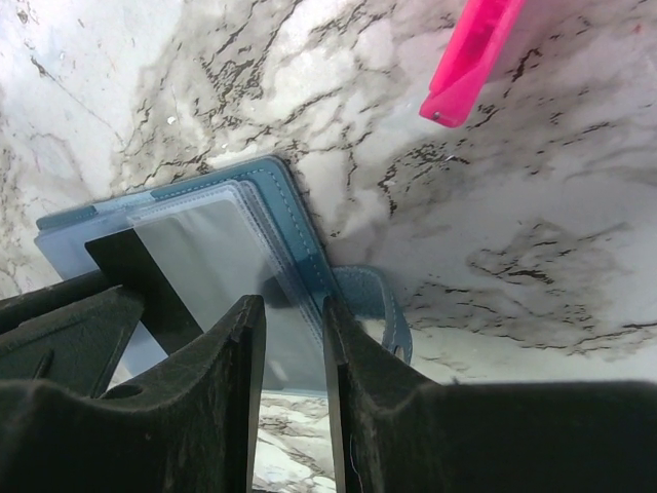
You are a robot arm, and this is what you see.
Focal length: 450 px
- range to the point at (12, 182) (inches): 8
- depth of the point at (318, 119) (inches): 5
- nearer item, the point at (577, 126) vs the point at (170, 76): point at (577, 126)
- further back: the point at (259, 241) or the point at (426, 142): point at (259, 241)
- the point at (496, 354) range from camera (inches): 5
